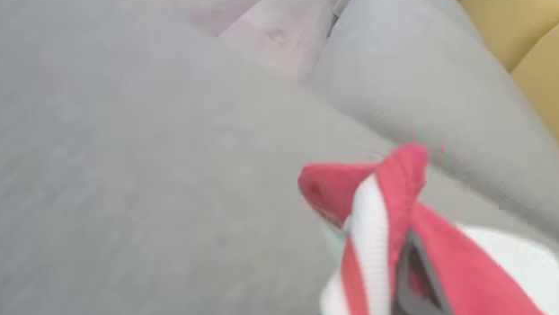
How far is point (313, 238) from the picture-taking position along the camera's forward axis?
8.50 inches

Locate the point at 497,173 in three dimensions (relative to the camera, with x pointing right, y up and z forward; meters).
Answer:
(0.301, -0.019, 0.568)

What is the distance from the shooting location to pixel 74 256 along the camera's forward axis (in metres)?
0.160

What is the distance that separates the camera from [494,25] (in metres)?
1.800

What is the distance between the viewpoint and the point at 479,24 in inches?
77.71

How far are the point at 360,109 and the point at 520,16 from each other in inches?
55.71

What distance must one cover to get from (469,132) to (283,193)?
1.499ft

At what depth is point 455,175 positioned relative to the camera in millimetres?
547

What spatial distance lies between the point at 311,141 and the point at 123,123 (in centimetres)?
11.6

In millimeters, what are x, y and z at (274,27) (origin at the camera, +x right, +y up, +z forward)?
(-9, 433, 1568)

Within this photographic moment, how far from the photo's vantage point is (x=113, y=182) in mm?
192

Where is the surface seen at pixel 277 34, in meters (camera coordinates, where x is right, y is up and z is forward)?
(0.000, 0.399, 1.526)

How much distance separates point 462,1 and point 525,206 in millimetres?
2197

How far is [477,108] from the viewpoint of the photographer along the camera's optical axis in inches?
26.72

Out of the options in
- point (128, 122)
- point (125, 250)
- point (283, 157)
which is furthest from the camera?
point (283, 157)

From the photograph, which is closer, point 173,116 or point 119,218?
point 119,218

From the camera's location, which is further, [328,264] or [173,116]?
[173,116]

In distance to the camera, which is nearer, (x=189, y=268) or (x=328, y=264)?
(x=189, y=268)

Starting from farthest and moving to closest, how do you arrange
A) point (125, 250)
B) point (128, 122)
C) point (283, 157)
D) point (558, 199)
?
1. point (558, 199)
2. point (283, 157)
3. point (128, 122)
4. point (125, 250)

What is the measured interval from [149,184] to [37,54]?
90 millimetres

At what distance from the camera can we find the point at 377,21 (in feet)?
2.986

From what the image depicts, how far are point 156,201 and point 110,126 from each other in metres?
0.046

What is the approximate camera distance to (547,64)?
1.286m
